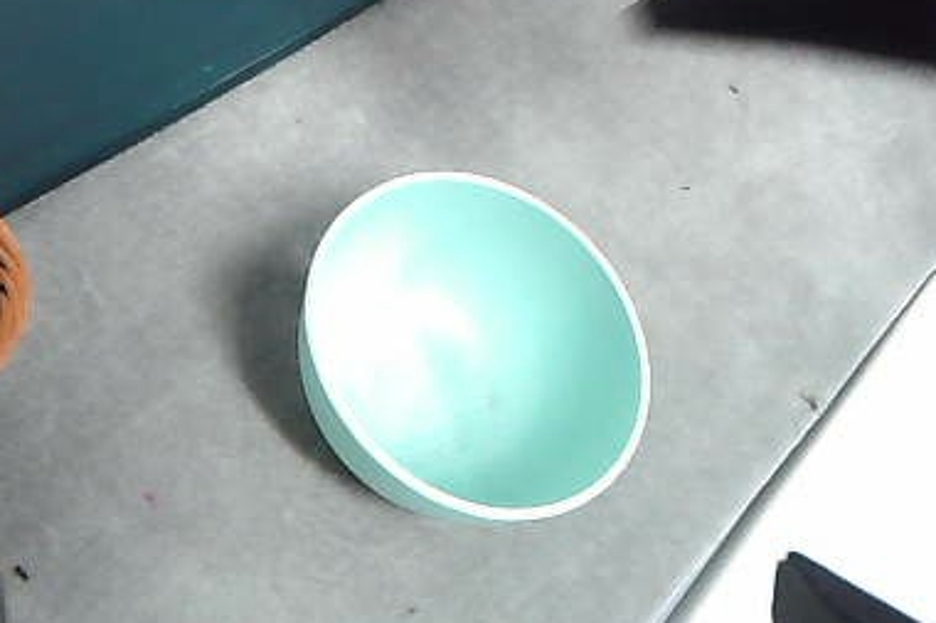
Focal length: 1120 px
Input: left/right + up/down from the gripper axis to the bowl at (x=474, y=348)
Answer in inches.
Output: Right by 1.2 inches and down by 3.4 inches.
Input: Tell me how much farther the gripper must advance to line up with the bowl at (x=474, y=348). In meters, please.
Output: 0.286 meters.
